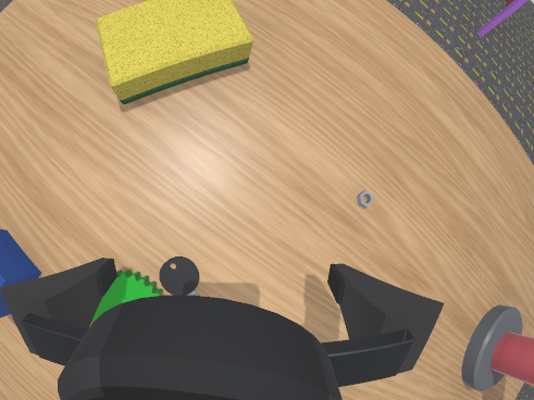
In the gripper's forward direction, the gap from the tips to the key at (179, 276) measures 0.026 metres.
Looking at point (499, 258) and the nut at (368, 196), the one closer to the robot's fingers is the nut at (368, 196).
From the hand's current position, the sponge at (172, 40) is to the left.
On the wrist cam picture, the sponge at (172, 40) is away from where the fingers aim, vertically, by 0.116 metres up.
